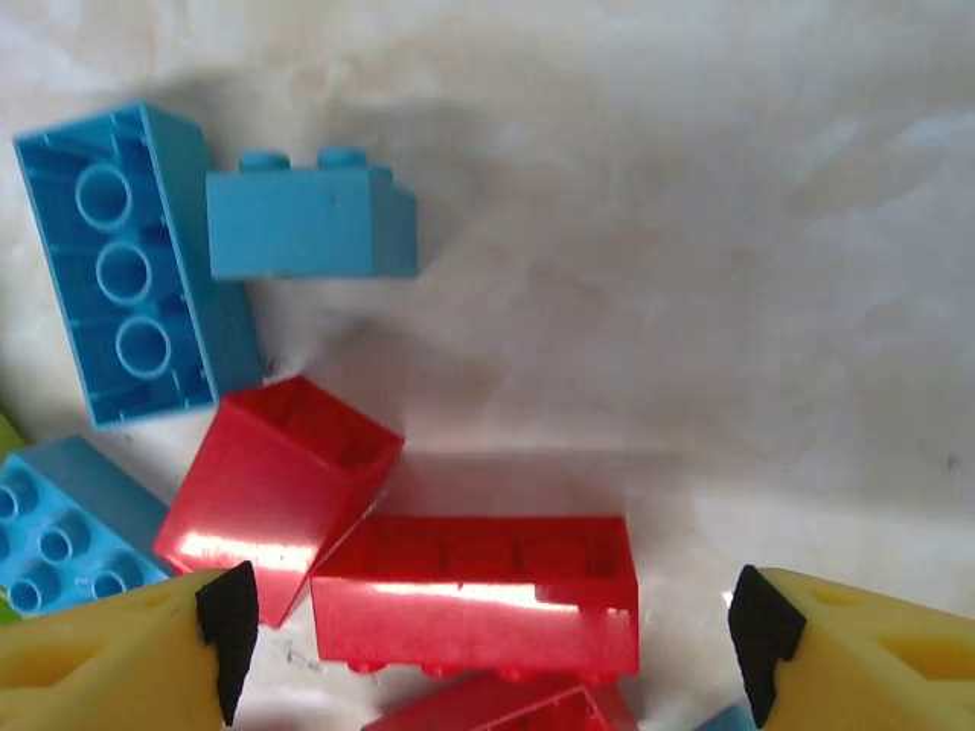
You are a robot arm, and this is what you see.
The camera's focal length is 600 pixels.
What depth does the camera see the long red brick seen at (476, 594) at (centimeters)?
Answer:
11.7 cm
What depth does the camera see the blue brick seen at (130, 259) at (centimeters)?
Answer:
12.8 cm
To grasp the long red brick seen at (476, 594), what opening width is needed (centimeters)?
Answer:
3.4 cm
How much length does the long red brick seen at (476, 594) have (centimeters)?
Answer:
6.5 cm
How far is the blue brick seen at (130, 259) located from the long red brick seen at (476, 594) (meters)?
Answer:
0.101 m
